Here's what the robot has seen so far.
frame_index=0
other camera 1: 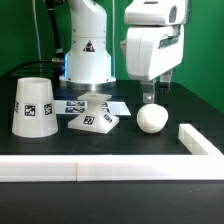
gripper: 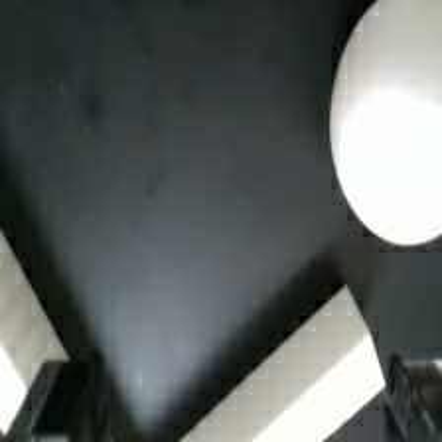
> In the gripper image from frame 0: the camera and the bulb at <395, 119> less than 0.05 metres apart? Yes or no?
no
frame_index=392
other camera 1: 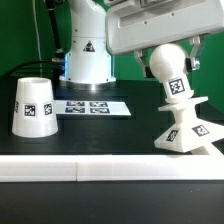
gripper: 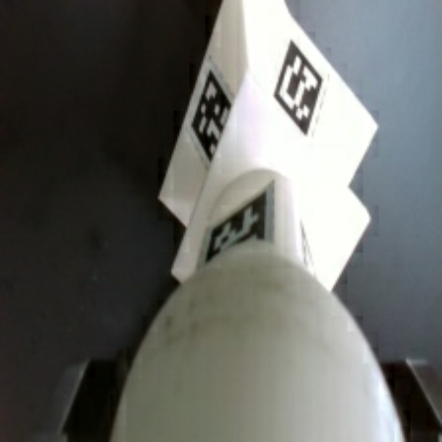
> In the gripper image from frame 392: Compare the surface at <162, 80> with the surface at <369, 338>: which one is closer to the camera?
the surface at <162, 80>
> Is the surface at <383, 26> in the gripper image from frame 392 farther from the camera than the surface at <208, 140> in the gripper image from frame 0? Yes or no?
yes
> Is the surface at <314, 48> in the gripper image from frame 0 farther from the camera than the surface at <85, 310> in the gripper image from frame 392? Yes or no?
no
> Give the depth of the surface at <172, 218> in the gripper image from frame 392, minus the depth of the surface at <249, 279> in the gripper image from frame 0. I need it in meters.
0.039 metres
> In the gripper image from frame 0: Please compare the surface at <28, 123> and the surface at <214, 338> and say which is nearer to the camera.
the surface at <28, 123>
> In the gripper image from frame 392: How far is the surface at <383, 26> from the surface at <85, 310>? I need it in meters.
0.244 metres
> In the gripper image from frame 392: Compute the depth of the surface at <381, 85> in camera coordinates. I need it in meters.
0.245 metres
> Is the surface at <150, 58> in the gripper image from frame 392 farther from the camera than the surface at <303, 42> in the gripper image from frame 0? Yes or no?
yes
